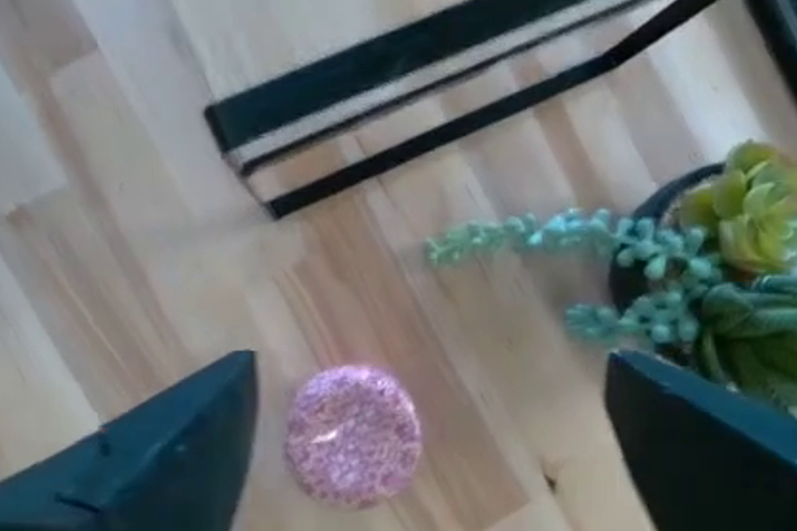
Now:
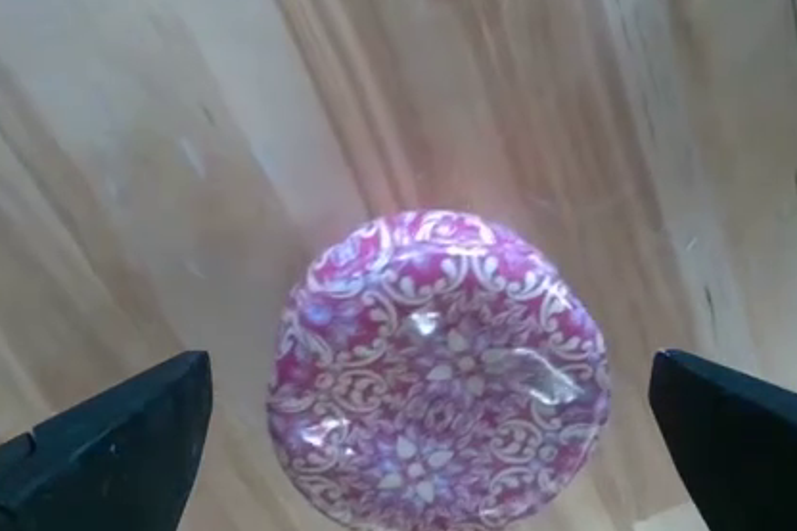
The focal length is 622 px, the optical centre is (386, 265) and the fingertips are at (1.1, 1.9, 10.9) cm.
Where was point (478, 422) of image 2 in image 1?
[368, 444]
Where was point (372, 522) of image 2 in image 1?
[328, 497]
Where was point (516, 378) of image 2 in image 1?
[380, 423]
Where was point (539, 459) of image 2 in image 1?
[395, 459]
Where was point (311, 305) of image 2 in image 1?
[300, 399]
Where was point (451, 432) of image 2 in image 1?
[358, 449]
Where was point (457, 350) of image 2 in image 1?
[355, 412]
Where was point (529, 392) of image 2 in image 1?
[386, 429]
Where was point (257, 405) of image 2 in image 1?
[279, 444]
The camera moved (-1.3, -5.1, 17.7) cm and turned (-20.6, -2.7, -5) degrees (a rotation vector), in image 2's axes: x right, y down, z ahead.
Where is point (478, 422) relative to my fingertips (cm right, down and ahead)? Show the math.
Match in image 1: (368, 444)
Lens distortion: small
Corrected for the turn = (368, 444) rotated by (20.6, 2.7, 5) degrees = (392, 215)
Parallax in y = 215 - 422 = -207 px
Pixels from centre = 215 - 265 = -50 px
Depth = (focal length · move down - pixels from centre · move ahead) / parallax = (622 · (-5.1) - (-50) · 17.7) / (-207) = (-3172.2 - (-885)) / (-207) = -2287.2 / (-207) = 11.0 cm
Right of the camera = (x - centre x) · depth / focal length = (478 - 386) · 11.0 / 622 = 1.6 cm
Down from the camera = (y - centre y) · depth / focal length = (422 - 265) · 11.0 / 622 = 2.8 cm
From the fingertips = (right, down, depth) - fingertips = (1.6, 2.8, 11.0) - (1.1, 1.9, 10.9) = (0.5, 0.9, 0.1) cm
Between the fingers? yes
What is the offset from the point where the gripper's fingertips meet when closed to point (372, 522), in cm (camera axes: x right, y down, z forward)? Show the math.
Match in image 1: (328, 497)
Lens distortion: small
Corrected for the turn = (328, 497) rotated by (20.6, 2.7, 5) degrees = (351, 259)
Parallax in y = 259 - 522 = -263 px
Pixels from centre = 259 - 265 = -6 px
Depth = (focal length · move down - pixels from centre · move ahead) / parallax = (622 · (-5.1) - (-6) · 17.7) / (-263) = (-3172.2 - (-106.2)) / (-263) = -3066 / (-263) = 11.7 cm
Right of the camera = (x - centre x) · depth / focal length = (372 - 386) · 11.7 / 622 = -0.3 cm
Down from the camera = (y - centre y) · depth / focal length = (522 - 265) · 11.7 / 622 = 4.8 cm
From the fingertips = (right, down, depth) - fingertips = (-0.3, 4.8, 11.7) - (1.1, 1.9, 10.9) = (-1.4, 2.9, 0.8) cm
Between the fingers? no
